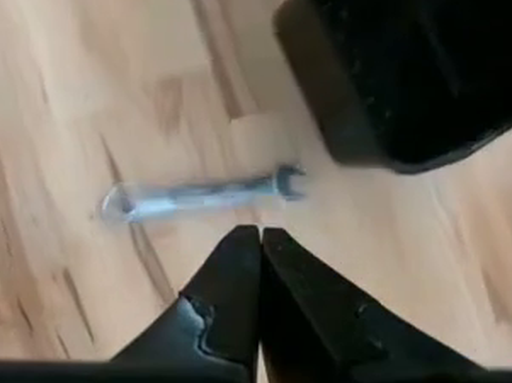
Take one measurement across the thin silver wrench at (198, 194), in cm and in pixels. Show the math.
Real size ≈ 10.9 cm
Opposite edges: (100, 206), (294, 184)
Apparent size = √((294 − 100)² + (206 − 184)²) = 195 px
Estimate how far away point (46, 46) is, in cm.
27.3
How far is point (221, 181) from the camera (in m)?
0.295
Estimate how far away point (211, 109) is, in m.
0.299
